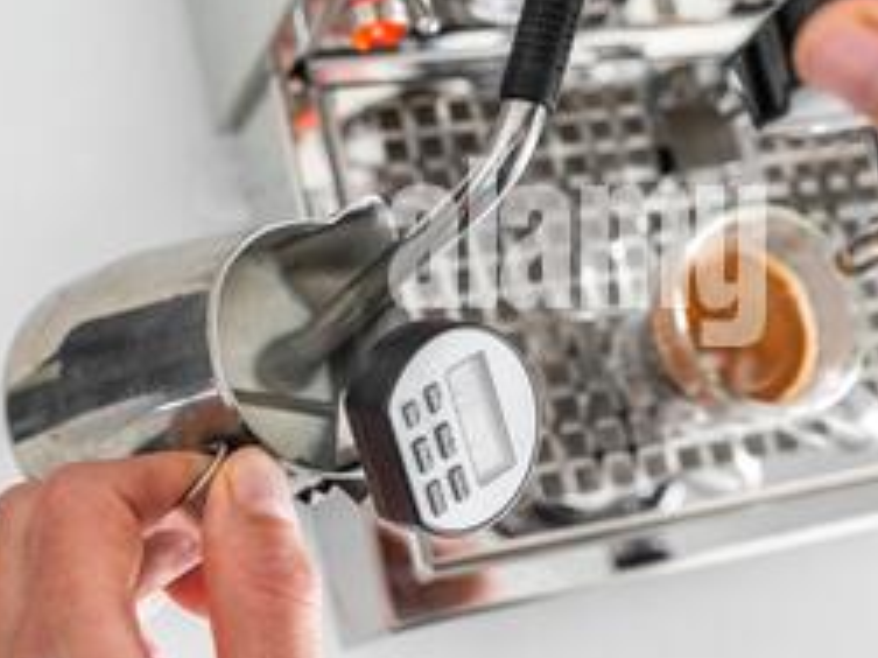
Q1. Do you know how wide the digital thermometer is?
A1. 4.6 centimetres

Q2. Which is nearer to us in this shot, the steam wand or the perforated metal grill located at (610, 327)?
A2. The steam wand

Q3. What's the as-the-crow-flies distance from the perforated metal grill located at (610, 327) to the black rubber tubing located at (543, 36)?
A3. 20.1 centimetres

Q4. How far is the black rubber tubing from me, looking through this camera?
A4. 62.0 centimetres

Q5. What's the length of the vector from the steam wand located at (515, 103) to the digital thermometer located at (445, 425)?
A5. 9.3 centimetres

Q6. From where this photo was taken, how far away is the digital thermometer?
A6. 58.7 centimetres

